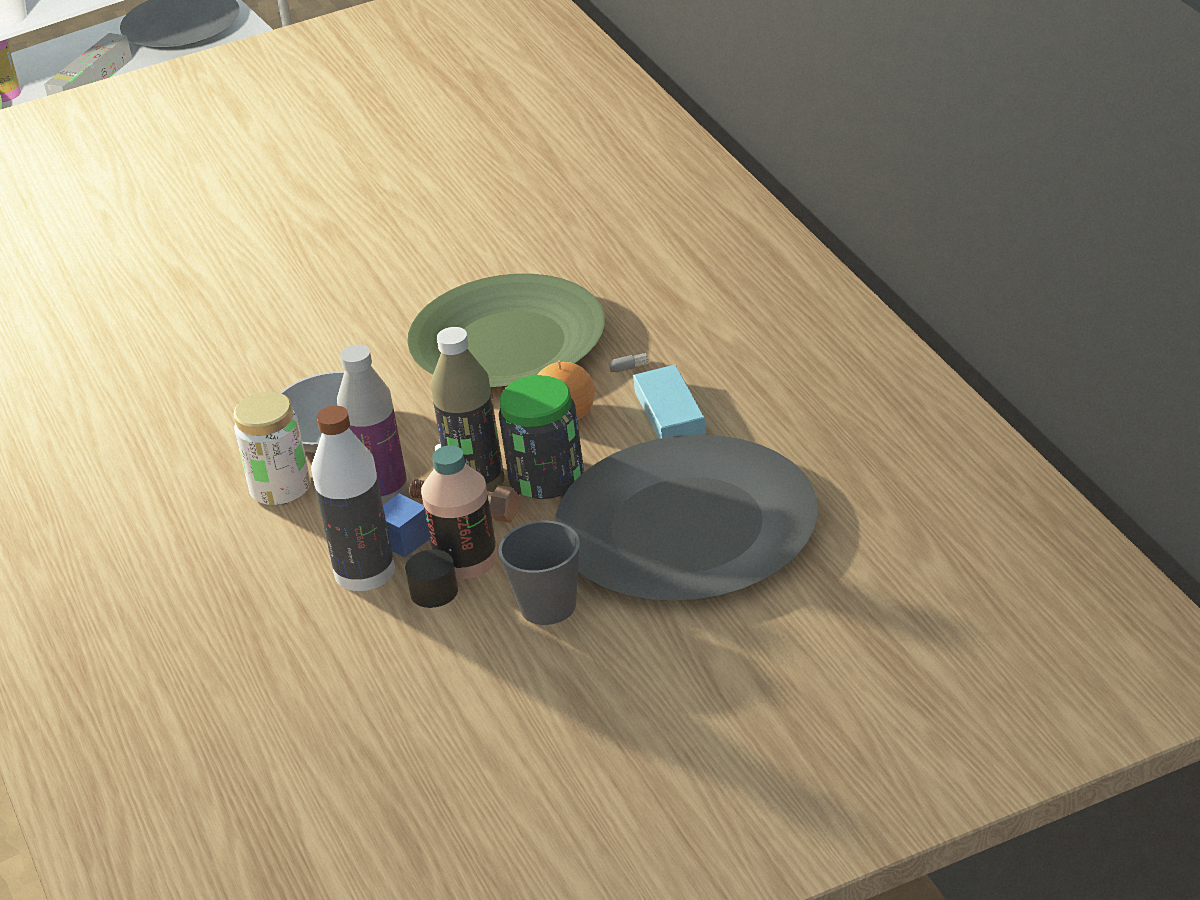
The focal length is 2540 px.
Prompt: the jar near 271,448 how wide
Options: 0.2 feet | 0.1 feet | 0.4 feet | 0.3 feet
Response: 0.2 feet

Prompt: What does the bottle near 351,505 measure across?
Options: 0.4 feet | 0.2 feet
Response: 0.2 feet

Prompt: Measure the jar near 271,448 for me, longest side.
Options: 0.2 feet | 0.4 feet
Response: 0.4 feet

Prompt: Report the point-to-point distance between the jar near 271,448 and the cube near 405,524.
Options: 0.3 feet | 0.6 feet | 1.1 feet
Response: 0.6 feet

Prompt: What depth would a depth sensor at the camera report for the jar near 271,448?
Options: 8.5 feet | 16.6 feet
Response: 8.5 feet

